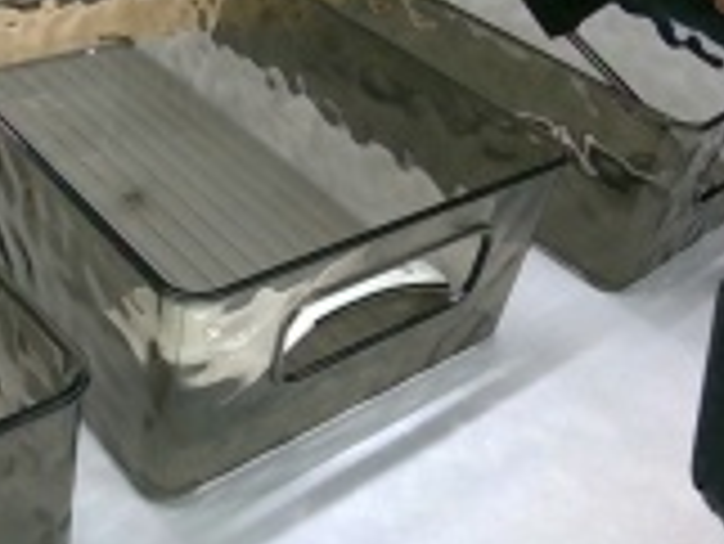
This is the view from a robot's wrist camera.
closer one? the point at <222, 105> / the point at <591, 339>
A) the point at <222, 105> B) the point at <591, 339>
B) the point at <591, 339>
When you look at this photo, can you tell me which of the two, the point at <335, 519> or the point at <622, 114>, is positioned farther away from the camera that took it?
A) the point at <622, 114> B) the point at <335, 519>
A) the point at <622, 114>
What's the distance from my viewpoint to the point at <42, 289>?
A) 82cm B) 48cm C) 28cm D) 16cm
C) 28cm
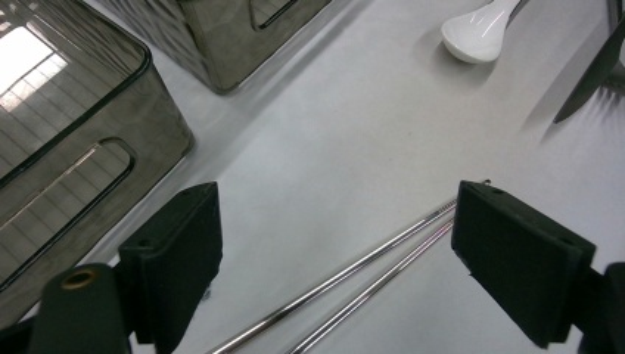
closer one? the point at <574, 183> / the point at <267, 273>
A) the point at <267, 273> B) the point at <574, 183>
A) the point at <267, 273>
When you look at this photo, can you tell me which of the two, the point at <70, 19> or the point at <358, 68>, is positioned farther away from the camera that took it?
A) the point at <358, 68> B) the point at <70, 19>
A) the point at <358, 68>
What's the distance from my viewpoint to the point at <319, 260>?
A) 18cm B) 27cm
A) 18cm
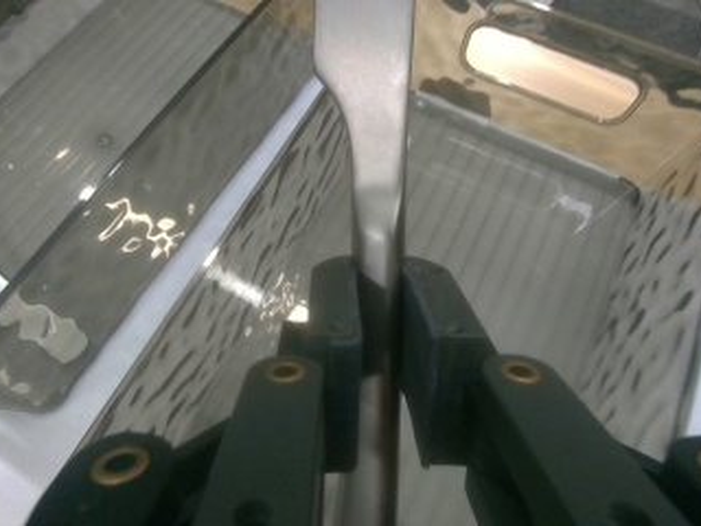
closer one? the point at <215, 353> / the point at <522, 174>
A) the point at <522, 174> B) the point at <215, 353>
B) the point at <215, 353>
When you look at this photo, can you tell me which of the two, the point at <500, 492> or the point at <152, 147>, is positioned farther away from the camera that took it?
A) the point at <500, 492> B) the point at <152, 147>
B) the point at <152, 147>
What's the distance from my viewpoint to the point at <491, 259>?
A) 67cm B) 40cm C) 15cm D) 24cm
D) 24cm
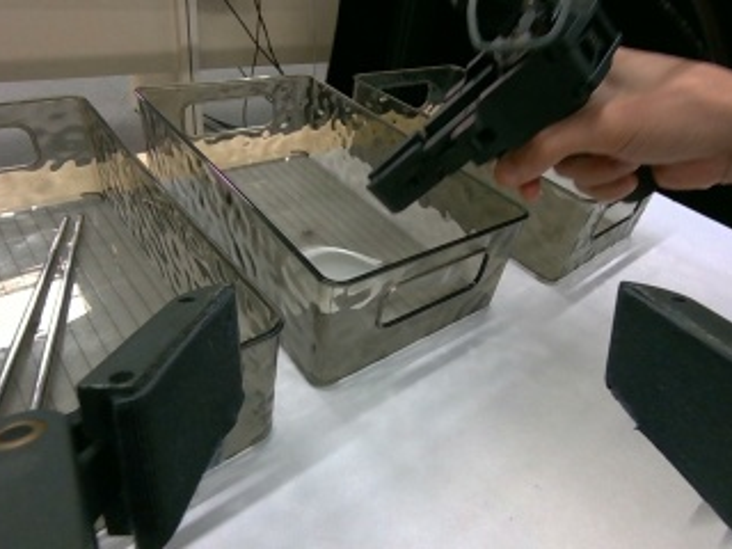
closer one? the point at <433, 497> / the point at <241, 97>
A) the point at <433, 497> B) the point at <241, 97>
A) the point at <433, 497>
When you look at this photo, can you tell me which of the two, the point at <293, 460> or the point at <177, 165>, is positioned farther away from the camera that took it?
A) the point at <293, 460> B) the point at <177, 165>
B) the point at <177, 165>
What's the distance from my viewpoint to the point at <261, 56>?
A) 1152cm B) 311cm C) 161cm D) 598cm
C) 161cm
